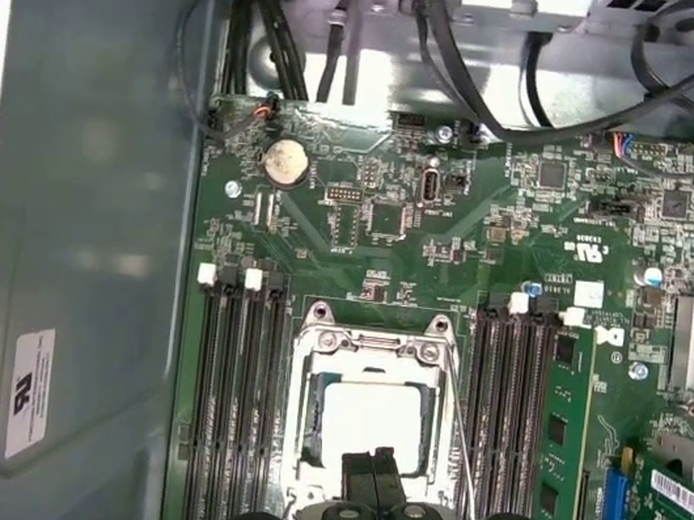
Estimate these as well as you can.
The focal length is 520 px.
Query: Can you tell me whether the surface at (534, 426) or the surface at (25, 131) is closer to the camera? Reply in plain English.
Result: That would be the surface at (25, 131).
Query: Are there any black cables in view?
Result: Yes, along the top.
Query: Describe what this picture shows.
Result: A black gripper reaches in from the bottom edge over a green computer motherboard in a metal case, with a processor in its socket, memory slots on both sides, a round battery and black cables along the top.
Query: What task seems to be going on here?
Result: Working on a computer's processor socket
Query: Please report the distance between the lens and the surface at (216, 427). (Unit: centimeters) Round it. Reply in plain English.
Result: Depth: 23 cm.
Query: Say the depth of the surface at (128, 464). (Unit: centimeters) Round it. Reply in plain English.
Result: It's about 20 cm away.
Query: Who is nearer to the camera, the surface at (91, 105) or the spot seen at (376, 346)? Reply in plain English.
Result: I'd say the surface at (91, 105).
